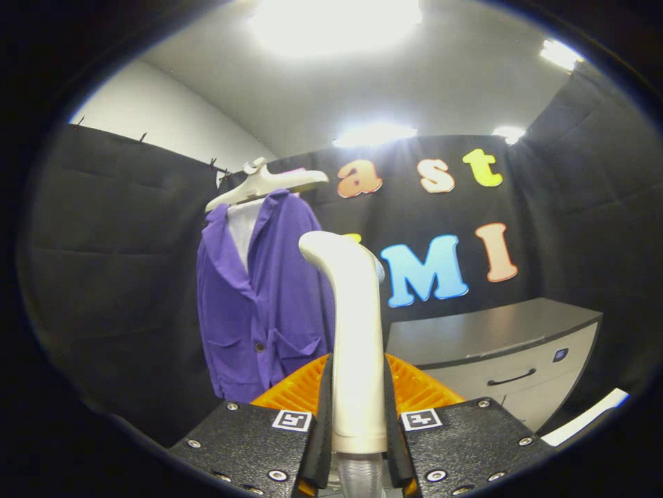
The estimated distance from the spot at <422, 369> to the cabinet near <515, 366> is 198mm.
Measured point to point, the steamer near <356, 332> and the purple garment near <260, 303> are 376mm apart.
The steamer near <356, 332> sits 116mm from the camera.
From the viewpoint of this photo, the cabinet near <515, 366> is 265mm away.
